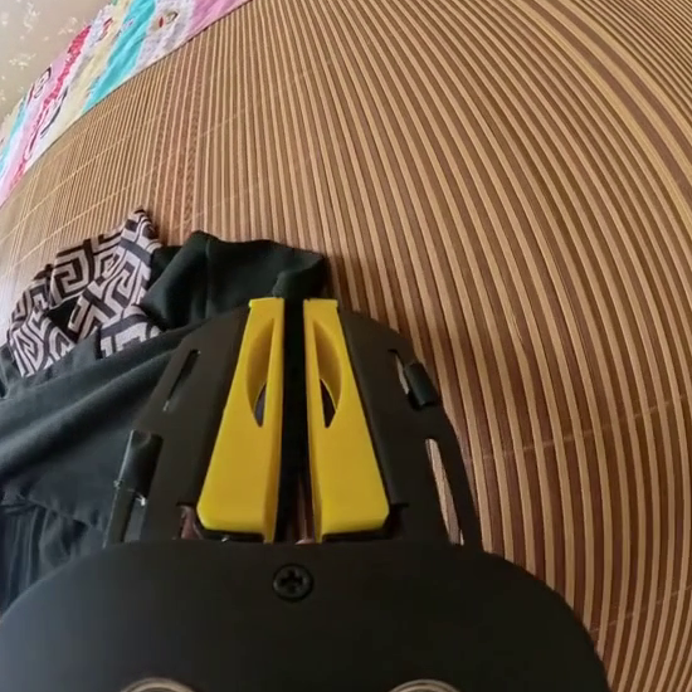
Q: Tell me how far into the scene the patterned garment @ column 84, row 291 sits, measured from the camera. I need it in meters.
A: 0.239 meters
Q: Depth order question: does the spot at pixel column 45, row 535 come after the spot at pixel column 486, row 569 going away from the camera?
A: yes
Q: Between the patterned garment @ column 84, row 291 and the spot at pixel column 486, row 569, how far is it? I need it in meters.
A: 0.314 meters
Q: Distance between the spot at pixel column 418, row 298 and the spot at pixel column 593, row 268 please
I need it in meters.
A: 0.080 meters
